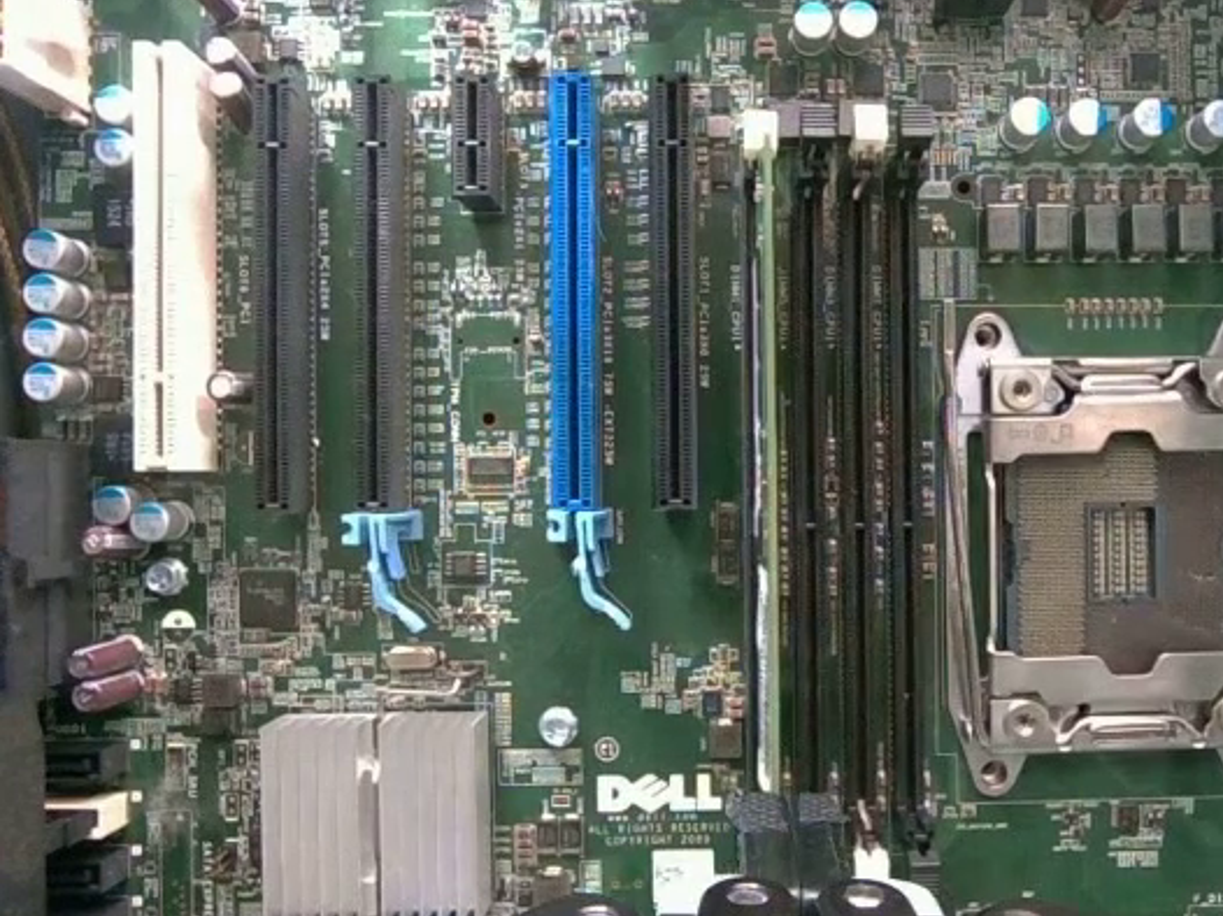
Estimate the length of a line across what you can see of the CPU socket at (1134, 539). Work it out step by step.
Actual span ≈ 8.4 cm
Endpoints: (1132, 358), (1138, 749)
Apparent span = √((1138 - 1132)² + (749 - 358)²) = 391 px
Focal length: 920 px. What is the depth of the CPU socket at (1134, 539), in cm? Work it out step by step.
Distance = focal length · actual span / apparent span = 920 · 8.4 / 391 = 19.8 cm
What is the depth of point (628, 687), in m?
0.197
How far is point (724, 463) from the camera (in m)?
0.198
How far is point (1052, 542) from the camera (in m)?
0.197
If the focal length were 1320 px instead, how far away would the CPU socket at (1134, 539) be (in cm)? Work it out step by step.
Distance = focal length · actual span / apparent span = 1320 · 8.4 / 391 = 28.4 cm
